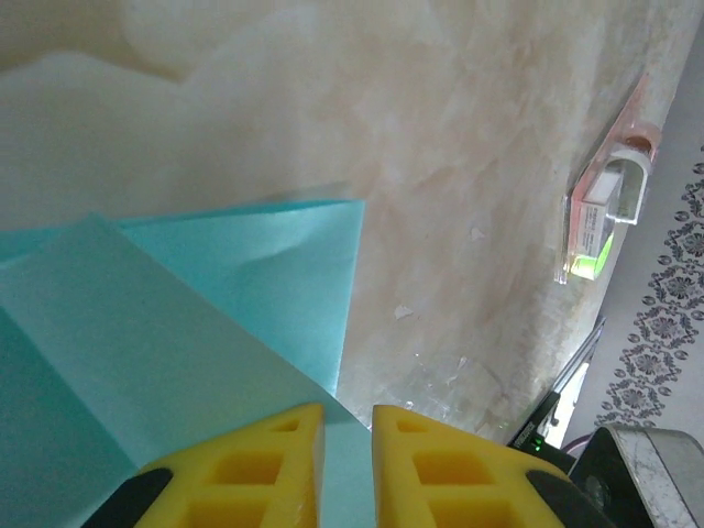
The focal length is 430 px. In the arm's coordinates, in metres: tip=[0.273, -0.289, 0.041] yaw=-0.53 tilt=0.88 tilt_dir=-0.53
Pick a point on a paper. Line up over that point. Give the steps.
Paper: at (165, 374)
Going straight down, the gripper lands at: (335, 417)
Error right in the image ≈ -0.028 m
Error up in the image ≈ 0.023 m
Image right, in the arm's axes = (cos(yaw), sin(yaw)) = (cos(-0.53), sin(-0.53)) = (0.863, -0.506)
Image up, in the arm's axes = (-sin(yaw), cos(yaw)) = (0.506, 0.863)
Move = error right · image right + error up · image up = -0.028 · (0.863, -0.506) + 0.023 · (0.506, 0.863) = (-0.013, 0.034) m
New position = tip + move = (0.273, -0.289) + (-0.013, 0.034) = (0.260, -0.255) m
Distance to move = √((-0.013)² + 0.034²) = 0.036 m
Lined up before the move (within 0.02 m)? 0.036 ≥ 0.02, so no
